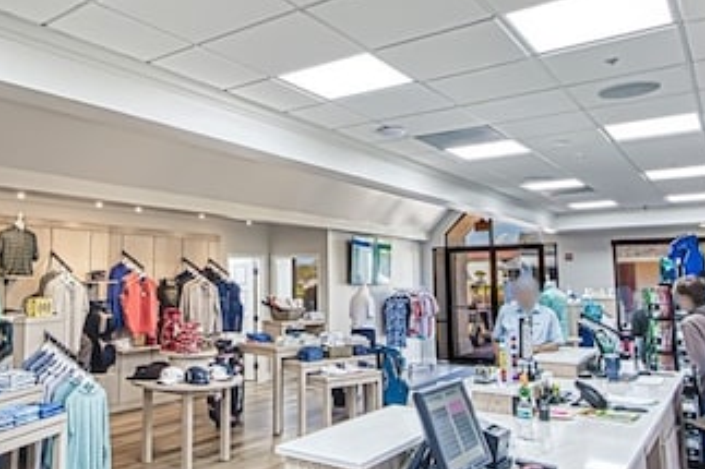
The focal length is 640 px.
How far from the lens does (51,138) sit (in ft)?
16.2

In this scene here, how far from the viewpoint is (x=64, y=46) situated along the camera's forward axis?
330cm

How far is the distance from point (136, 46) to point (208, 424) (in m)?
5.14

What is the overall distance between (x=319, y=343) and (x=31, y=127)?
13.9 feet

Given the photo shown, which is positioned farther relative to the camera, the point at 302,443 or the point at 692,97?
the point at 692,97

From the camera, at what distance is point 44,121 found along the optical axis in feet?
15.4

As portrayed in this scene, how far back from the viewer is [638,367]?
5.38 metres

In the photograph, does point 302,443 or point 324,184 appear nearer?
point 302,443

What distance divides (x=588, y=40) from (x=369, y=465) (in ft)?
8.97

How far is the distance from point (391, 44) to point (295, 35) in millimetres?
590

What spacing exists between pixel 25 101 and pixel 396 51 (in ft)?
7.28

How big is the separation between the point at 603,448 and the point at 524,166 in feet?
16.8

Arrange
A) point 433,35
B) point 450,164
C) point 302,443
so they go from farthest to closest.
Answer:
1. point 450,164
2. point 433,35
3. point 302,443

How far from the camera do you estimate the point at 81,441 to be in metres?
4.39

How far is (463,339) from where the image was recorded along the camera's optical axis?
44.9 ft

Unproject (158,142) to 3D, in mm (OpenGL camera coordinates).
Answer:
(-1853, 871, -5786)

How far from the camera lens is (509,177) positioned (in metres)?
8.48

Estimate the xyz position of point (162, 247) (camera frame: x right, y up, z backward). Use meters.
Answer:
(-2.70, -0.18, -8.73)

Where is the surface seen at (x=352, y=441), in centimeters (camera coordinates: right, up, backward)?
(-2, -79, -259)

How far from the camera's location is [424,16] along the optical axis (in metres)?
3.34

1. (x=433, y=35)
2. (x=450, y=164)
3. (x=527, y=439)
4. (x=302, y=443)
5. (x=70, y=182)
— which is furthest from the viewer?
(x=450, y=164)

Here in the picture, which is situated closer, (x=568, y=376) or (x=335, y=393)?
(x=568, y=376)

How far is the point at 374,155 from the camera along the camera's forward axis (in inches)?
265
